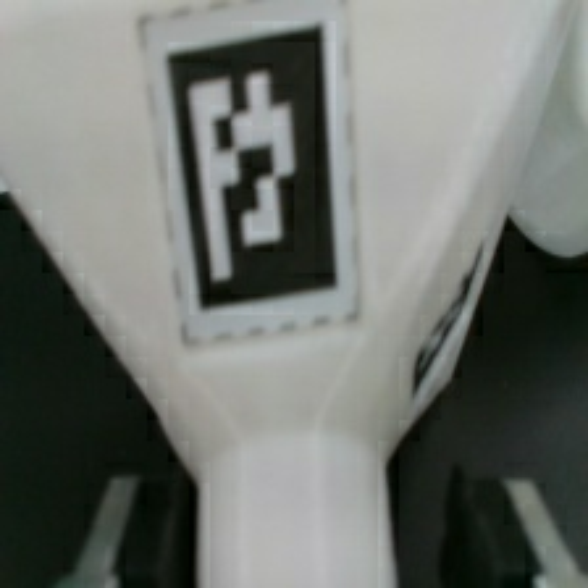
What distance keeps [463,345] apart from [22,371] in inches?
5.76

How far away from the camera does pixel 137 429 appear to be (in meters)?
0.13

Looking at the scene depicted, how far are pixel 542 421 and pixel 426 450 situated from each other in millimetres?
32

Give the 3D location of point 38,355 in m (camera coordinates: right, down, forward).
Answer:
(-0.091, 0.013, 0.145)

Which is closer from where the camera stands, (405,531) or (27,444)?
(405,531)

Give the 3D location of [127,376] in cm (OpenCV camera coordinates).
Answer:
(-5.6, 1.6, 13.7)

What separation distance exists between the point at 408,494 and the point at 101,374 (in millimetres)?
100

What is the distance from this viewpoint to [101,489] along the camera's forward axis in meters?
0.12

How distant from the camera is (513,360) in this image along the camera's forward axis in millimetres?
123

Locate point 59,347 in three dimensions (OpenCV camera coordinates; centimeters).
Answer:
(-8.4, 1.2, 14.6)

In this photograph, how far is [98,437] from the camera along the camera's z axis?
128 millimetres

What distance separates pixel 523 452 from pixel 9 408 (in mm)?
158

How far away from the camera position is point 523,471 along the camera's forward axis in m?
0.11

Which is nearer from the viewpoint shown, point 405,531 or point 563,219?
point 405,531

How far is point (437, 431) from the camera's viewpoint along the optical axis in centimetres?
11.7

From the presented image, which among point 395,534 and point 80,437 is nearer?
point 395,534

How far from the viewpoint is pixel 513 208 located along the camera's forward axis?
14.2 cm

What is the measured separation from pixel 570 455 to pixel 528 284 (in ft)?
0.12

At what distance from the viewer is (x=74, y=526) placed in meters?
0.12

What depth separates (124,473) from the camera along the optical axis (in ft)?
0.40

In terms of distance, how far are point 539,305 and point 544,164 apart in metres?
0.03
